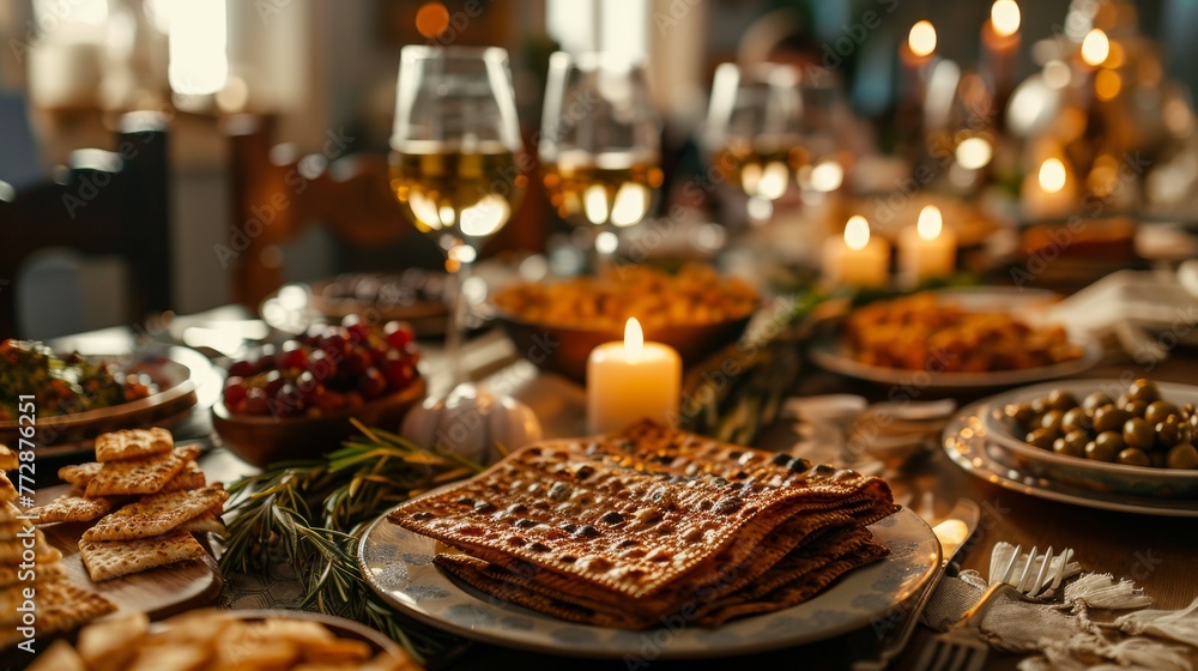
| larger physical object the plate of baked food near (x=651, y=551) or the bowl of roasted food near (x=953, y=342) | the plate of baked food |
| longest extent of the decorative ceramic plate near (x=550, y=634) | 24.1 centimetres |
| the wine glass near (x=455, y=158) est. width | 8.4 centimetres |
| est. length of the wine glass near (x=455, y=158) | 22.5 centimetres |
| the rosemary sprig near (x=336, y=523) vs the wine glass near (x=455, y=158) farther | the wine glass |
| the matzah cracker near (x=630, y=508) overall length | 24.0 centimetres |
